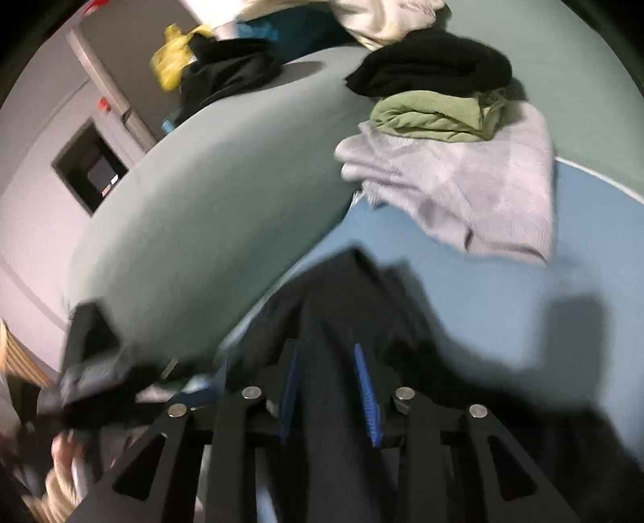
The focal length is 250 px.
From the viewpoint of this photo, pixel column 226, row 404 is 69 mm away.
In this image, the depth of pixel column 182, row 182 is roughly 258 mm.
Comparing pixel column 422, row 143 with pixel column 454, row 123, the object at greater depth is pixel column 422, row 143.
